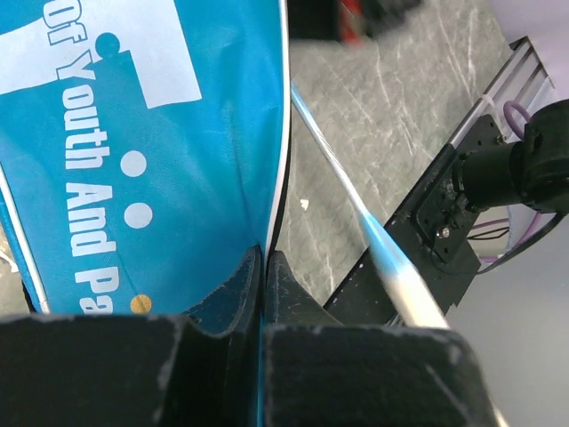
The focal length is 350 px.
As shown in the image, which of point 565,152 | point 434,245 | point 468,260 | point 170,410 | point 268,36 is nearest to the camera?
point 170,410

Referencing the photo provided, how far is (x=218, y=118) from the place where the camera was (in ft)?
0.50

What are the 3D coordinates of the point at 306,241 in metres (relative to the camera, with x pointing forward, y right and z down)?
(0.288, 0.019, 0.021)

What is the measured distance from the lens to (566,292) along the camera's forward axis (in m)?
0.48

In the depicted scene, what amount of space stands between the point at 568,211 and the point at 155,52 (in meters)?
0.34

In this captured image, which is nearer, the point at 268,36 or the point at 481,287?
the point at 268,36

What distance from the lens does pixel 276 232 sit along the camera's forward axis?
141 mm

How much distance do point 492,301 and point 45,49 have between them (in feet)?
1.50

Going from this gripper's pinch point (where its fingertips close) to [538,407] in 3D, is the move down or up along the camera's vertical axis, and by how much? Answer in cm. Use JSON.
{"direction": "down", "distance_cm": 21.6}

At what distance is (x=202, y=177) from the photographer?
153 mm

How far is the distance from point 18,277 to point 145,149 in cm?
11.6

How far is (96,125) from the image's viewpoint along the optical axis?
0.15 metres

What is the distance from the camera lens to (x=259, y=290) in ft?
0.33

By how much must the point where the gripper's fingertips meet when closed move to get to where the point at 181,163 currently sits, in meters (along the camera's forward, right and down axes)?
(0.003, -0.039, -0.041)

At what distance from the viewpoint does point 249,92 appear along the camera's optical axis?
151 mm

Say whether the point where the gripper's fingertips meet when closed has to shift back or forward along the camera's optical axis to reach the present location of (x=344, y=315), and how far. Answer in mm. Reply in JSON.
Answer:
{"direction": "forward", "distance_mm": 147}

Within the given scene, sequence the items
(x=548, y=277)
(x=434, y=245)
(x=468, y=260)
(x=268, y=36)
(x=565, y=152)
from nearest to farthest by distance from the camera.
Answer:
1. (x=268, y=36)
2. (x=565, y=152)
3. (x=434, y=245)
4. (x=468, y=260)
5. (x=548, y=277)

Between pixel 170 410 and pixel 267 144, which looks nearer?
pixel 170 410

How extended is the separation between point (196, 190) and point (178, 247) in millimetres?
27

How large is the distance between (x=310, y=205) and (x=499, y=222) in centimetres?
27.2

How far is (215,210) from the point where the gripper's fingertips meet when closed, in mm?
31

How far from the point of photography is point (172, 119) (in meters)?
0.15

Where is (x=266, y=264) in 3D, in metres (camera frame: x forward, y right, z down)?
(0.126, -0.006, 0.018)

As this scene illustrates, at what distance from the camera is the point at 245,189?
15.1cm

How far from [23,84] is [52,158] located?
0.04m

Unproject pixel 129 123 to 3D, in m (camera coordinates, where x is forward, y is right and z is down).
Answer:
(0.152, -0.068, -0.041)

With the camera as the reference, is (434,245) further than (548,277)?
No
